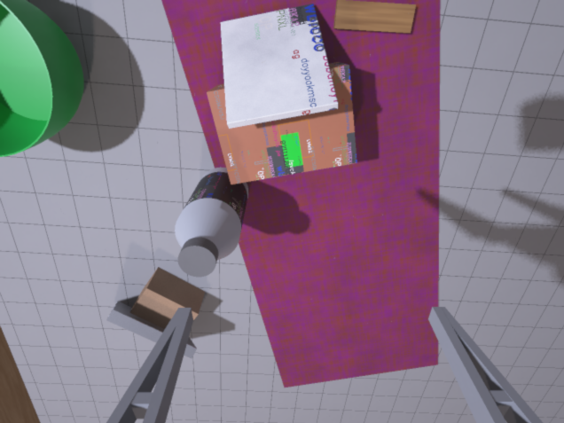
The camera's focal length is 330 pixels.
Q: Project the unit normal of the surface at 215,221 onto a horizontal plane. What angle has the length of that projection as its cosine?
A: 30 degrees
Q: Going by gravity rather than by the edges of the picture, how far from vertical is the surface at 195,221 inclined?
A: 30 degrees
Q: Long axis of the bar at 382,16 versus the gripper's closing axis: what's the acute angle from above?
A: 3 degrees
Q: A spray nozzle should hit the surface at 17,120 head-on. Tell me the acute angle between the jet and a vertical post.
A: 64 degrees
